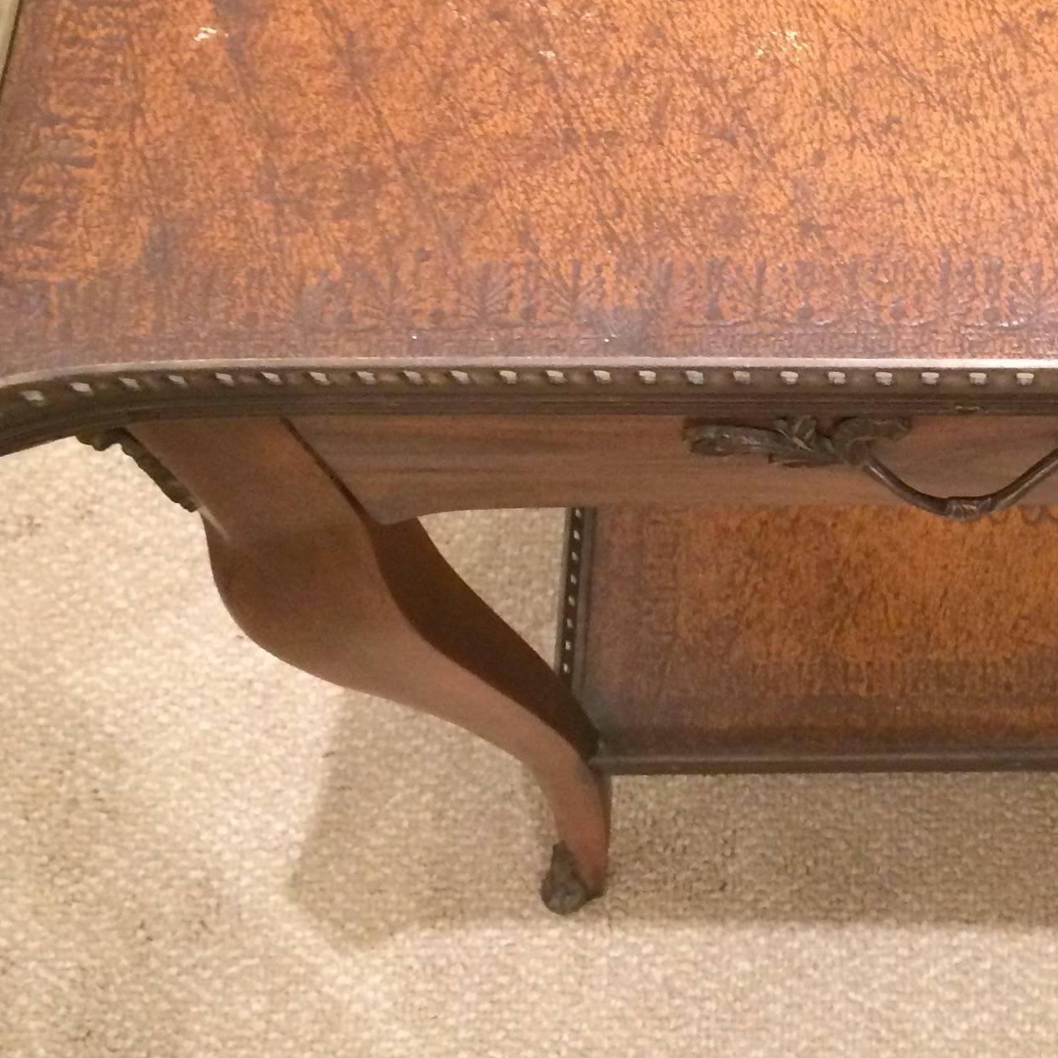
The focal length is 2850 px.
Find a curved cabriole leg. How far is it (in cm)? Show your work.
Location: (384, 620)
Endpoints: (151, 424), (608, 824)
Span in the image = √((608 − 151)² + (824 − 424)²) = 607 px
Real span ≈ 18.6 cm
Depth = focal length × real span ÷ span in the image = 2850 × 18.6 ÷ 607 = 87.3 cm
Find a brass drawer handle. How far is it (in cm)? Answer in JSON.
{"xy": [986, 506], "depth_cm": 79.6}
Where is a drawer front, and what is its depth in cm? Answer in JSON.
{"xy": [1000, 455], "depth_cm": 79.0}
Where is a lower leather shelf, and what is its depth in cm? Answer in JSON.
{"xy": [1015, 638], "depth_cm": 109.3}
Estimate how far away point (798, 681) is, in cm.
108.9
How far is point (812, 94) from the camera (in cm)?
77.3
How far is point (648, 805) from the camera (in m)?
1.139
